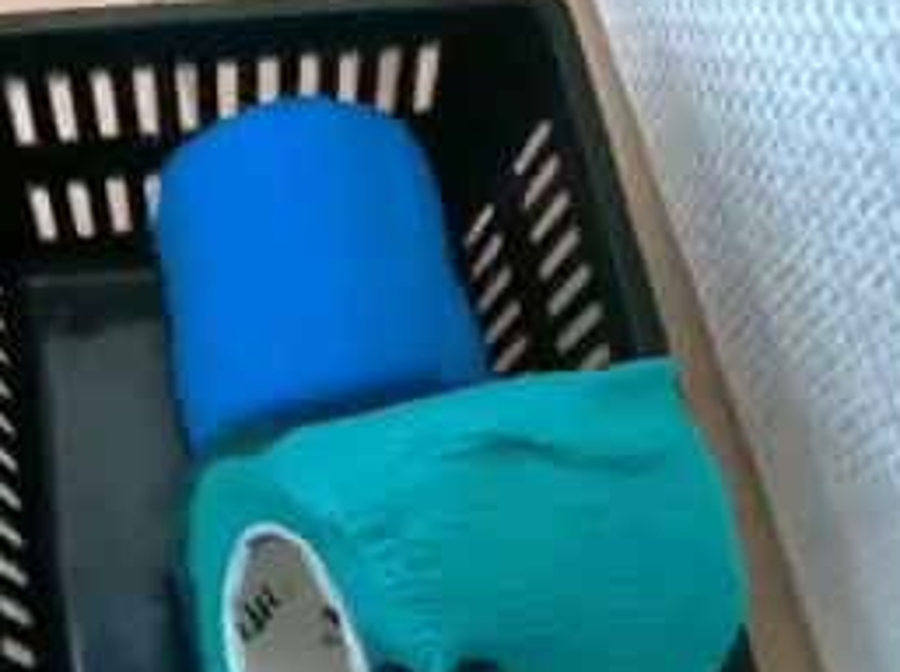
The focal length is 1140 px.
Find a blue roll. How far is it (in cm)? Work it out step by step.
Position in the image: (323, 327)
Endpoints: (166, 293), (442, 226)
Size in the image = √((442 - 166)² + (293 - 226)²) = 284 px
Real size ≈ 4.5 cm
Distance from the camera = focal length × real size / size in the image = 1140 × 4.5 / 284 = 18.1 cm
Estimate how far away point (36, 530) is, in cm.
19.6
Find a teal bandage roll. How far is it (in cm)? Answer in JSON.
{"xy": [488, 519], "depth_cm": 11.3}
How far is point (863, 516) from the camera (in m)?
0.20
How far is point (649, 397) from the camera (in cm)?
12.2
